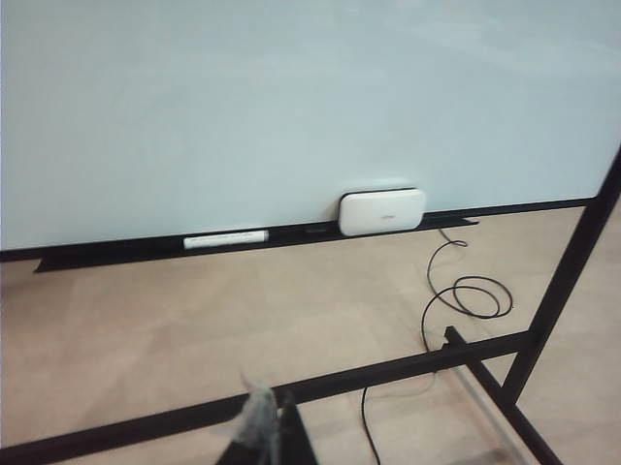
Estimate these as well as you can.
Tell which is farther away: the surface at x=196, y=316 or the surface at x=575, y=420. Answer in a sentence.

Of the two, the surface at x=196, y=316 and the surface at x=575, y=420, the farther is the surface at x=196, y=316.

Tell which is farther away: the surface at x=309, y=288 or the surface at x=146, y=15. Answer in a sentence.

Of the two, the surface at x=309, y=288 and the surface at x=146, y=15, the farther is the surface at x=309, y=288.

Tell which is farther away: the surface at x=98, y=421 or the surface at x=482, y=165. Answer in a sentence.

Of the two, the surface at x=98, y=421 and the surface at x=482, y=165, the farther is the surface at x=98, y=421.

